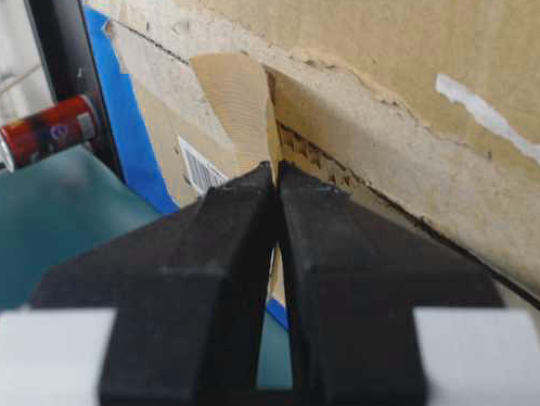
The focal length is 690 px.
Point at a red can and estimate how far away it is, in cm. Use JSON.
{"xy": [29, 139], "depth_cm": 77.5}
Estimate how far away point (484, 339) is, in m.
0.066
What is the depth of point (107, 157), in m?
0.823
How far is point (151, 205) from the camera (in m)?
0.703
